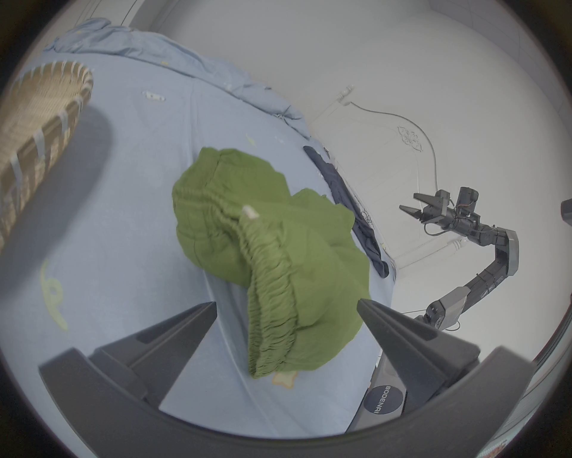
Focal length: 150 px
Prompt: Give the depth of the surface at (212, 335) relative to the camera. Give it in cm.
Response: about 10.7 centimetres

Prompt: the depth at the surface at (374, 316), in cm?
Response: about 7.6 centimetres

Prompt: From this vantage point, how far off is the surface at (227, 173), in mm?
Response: about 175 millimetres

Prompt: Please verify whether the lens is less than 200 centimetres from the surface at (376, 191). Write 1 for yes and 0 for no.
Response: 1

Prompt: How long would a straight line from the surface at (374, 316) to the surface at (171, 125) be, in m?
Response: about 0.337 metres

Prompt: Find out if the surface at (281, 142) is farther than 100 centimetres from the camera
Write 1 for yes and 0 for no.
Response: 0

